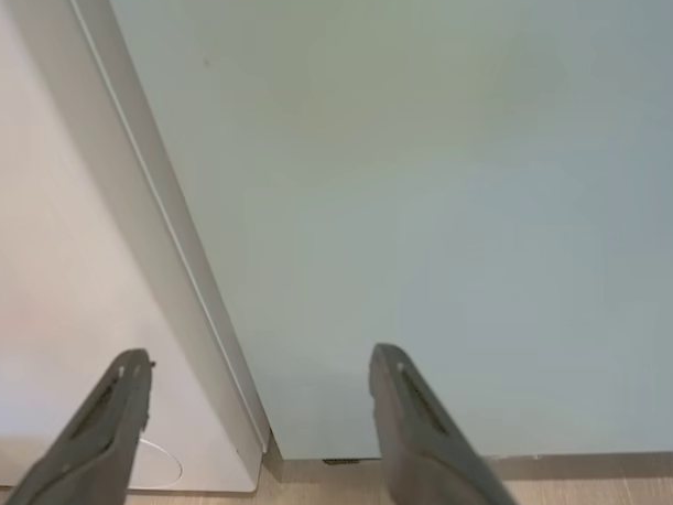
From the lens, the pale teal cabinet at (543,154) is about 25 centimetres away.
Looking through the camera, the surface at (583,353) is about 35 centimetres away.
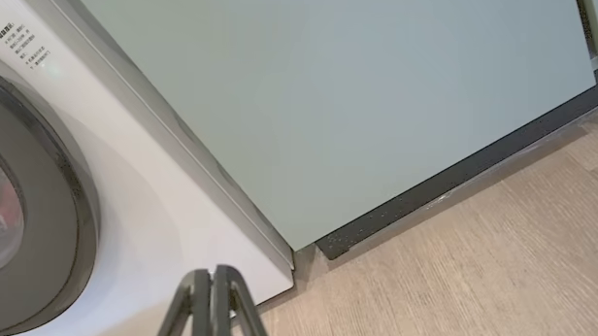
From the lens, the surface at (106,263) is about 65 centimetres away.
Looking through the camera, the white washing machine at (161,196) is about 60 centimetres away.
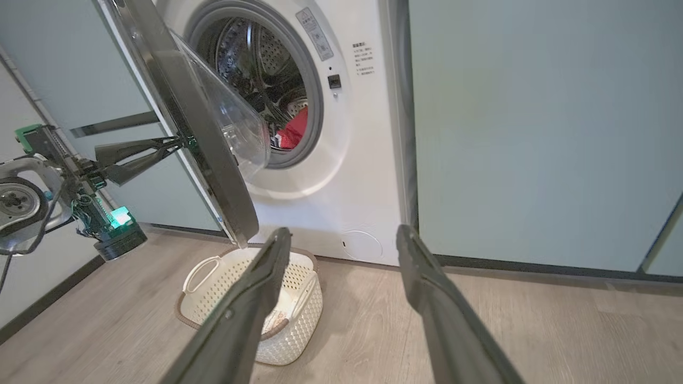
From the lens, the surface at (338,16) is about 40 centimetres away.
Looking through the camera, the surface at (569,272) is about 54 centimetres away.
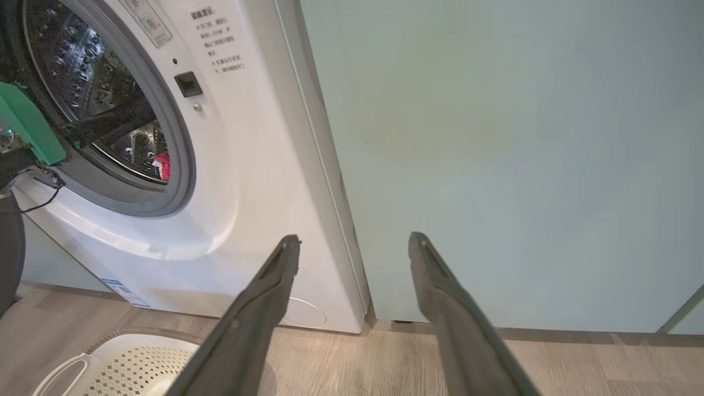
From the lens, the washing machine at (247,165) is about 29 centimetres away.
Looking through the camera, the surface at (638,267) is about 29 centimetres away.
